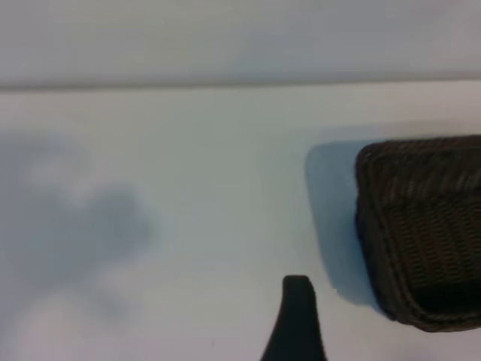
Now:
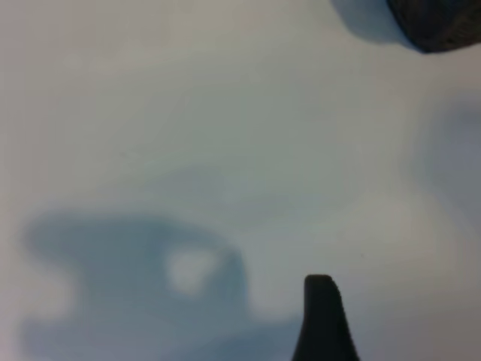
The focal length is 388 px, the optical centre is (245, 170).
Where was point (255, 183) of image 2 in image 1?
out of view
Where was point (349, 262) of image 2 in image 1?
out of view
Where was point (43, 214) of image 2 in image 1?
out of view
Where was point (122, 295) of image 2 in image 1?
out of view
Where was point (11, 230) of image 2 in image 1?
out of view
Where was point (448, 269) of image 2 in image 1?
out of view
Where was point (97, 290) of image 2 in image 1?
out of view
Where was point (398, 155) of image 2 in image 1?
out of view
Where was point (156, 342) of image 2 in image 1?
out of view
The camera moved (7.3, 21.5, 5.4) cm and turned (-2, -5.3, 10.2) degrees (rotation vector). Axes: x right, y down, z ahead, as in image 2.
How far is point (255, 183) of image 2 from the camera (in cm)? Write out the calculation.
Match in image 1: out of view, so can't triangulate
Estimated depth ≈ 32.5 cm
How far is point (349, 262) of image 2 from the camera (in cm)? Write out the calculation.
Match in image 1: out of view, so can't triangulate
Estimated depth ≈ 31.1 cm
